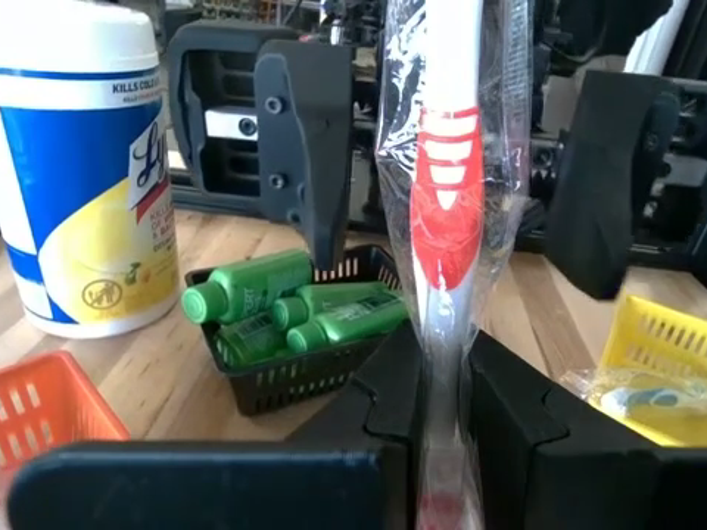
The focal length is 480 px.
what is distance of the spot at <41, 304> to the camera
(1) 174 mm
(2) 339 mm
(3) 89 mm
(2) 339 mm
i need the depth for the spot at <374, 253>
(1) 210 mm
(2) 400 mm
(2) 400 mm
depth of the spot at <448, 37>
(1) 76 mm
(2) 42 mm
(1) 76 mm
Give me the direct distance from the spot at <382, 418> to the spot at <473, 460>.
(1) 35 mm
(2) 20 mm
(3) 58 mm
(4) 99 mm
(1) 35 mm
